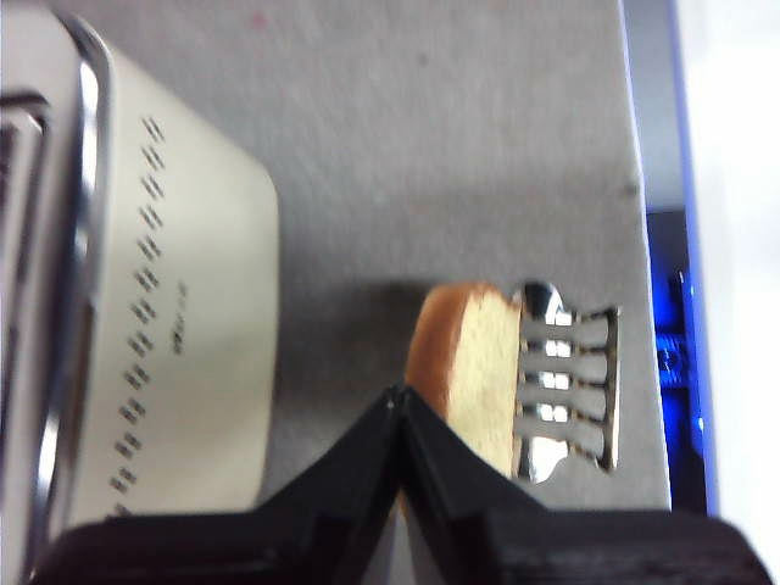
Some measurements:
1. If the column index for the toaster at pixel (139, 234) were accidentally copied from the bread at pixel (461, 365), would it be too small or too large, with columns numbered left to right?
Too large.
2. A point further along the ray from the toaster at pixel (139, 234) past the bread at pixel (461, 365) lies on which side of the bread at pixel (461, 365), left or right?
Right.
